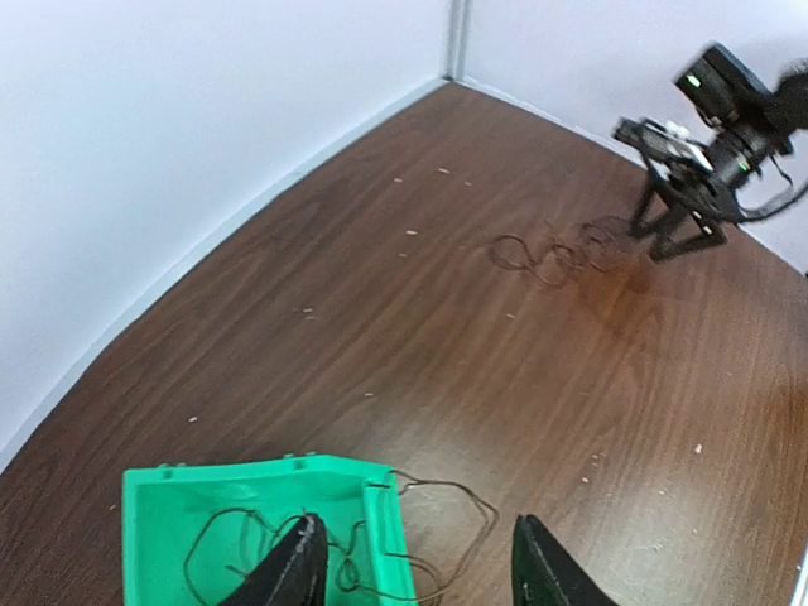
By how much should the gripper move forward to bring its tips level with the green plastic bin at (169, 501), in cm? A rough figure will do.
Around 11 centimeters.
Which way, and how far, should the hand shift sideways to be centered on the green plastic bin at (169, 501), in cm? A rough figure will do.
18 centimeters left.
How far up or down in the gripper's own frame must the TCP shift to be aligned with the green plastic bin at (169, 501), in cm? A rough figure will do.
14 centimeters down.
